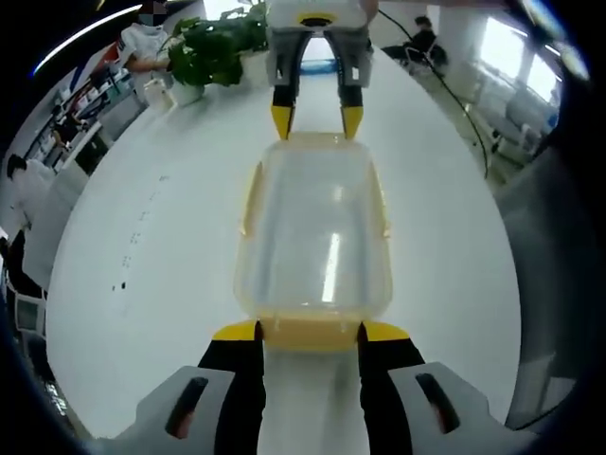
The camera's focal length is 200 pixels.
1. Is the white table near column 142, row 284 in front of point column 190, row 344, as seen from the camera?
No
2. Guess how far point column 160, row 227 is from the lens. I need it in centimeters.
24.2 cm
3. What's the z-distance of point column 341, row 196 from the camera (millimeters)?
232 mm
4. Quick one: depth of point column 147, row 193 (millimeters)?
284 mm
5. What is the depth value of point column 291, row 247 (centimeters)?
20.2 cm
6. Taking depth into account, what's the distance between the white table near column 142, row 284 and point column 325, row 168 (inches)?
11.9 in
